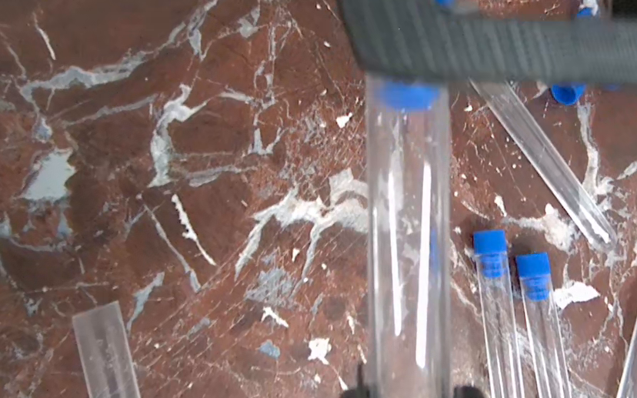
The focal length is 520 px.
How much farther the spot at pixel (58,386) is than the spot at pixel (445,182) from the camera: 13.6cm.
The Euclidean distance from the spot at pixel (445,182) to the spot at pixel (204,9) measures 19.1cm.
The camera is separated from the spot at pixel (264,262) by 23.4cm.
As far as I can tell, the spot at pixel (204,9) is 24.2cm from the camera.
Between the spot at pixel (291,308) and the spot at pixel (470,35), the one more in the foreground is the spot at pixel (470,35).
Along the camera's viewing axis, the spot at pixel (239,376) is 22.8cm out.
The distance separating the spot at pixel (58,386) and the spot at pixel (291,308) is roughly 8.5cm.
